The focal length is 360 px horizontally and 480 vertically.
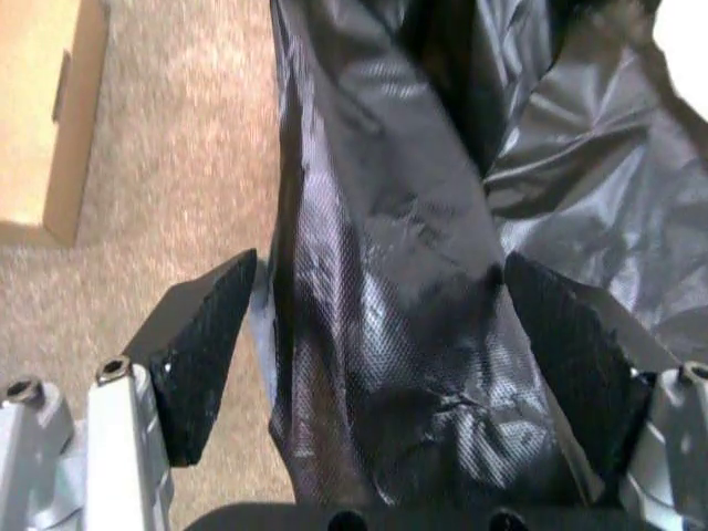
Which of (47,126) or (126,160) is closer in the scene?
(47,126)

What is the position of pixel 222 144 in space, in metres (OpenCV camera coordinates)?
(-0.140, -0.101, 0.386)

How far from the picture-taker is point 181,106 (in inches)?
14.84

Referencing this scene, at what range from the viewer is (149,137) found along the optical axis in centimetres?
36.2

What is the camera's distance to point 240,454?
1.102ft

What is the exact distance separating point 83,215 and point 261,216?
0.163 metres

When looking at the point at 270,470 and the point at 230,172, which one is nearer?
the point at 270,470

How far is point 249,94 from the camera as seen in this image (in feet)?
1.324

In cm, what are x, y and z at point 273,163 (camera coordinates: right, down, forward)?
(-8.8, -8.9, 40.1)

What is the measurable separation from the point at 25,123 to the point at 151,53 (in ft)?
0.457

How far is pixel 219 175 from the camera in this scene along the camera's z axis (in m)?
0.379

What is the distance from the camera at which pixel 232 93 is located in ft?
1.304

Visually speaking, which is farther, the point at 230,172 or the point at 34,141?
the point at 230,172

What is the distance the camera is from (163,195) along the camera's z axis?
35.8cm

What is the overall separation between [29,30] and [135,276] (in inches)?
6.48

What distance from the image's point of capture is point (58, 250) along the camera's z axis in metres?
0.316

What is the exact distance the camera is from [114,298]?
0.324m

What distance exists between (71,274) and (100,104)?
131 millimetres

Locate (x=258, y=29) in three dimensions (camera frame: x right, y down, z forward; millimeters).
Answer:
(-110, -211, 418)

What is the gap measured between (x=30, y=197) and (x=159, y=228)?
100 mm

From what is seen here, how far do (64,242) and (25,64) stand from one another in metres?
0.107
